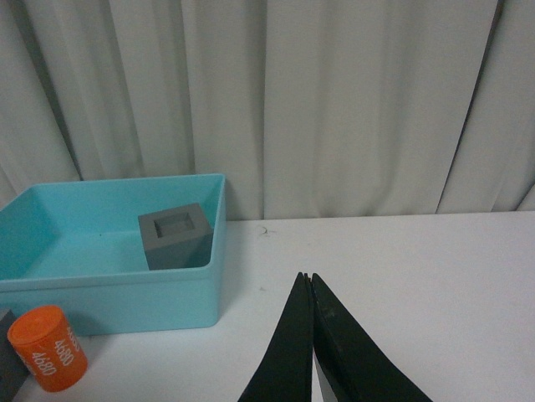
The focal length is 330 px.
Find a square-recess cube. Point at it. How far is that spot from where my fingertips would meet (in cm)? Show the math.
Where the fingertips would meet: pixel (294, 280), depth ≈ 10.0 cm
Square-recess cube: pixel (177, 234), depth ≈ 44.0 cm
Ahead = object depth - fingertip depth = 44.0 - 10.0 = 34.0 cm
Right of the fingertips ≈ -12.7 cm
Down from the fingertips ≈ 1.7 cm
Total distance = √(ahead² + right² + down²) = √(34.0² + (-12.7)² + 1.7²) = 36.3 cm
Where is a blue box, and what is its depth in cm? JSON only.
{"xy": [73, 255], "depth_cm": 53.9}
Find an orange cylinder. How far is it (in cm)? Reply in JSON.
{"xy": [42, 337], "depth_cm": 30.7}
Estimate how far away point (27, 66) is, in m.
0.464
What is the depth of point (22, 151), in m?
0.524
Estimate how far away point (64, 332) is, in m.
0.329
